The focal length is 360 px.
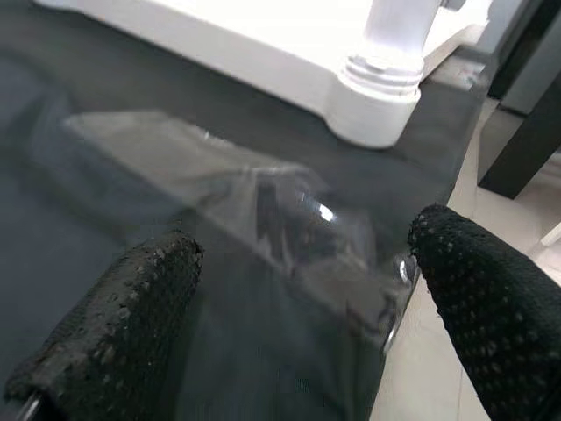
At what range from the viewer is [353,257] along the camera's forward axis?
7.08 inches

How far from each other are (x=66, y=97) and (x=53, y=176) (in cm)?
8.4

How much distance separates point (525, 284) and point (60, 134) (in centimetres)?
22.6

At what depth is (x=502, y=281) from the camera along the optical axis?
6.9cm

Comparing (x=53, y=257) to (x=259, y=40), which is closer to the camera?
(x=53, y=257)

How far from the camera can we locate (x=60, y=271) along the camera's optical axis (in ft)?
0.452

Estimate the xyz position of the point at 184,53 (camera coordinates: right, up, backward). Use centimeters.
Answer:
(-8.7, 13.9, -31.5)

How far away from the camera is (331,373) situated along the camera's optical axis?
0.132 meters

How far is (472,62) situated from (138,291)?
591 mm

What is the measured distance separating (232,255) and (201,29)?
222 mm

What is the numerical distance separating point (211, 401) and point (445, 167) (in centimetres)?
23.1

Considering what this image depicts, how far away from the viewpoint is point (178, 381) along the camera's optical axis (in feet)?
0.383

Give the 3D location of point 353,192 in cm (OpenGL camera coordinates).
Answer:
(4.3, 1.1, -22.2)

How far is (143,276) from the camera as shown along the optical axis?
0.072 m

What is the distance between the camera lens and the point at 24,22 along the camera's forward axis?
0.307 meters

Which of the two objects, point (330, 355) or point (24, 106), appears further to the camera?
point (24, 106)

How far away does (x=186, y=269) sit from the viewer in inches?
3.68

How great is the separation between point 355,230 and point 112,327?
6.00 inches

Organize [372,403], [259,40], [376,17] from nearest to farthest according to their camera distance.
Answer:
1. [372,403]
2. [376,17]
3. [259,40]

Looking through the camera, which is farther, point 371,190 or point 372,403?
point 371,190

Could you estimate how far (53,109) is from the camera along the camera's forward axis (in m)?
0.220

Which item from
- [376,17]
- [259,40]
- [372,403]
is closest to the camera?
[372,403]

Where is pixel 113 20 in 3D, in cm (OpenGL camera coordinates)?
(-16.1, 17.9, -33.7)
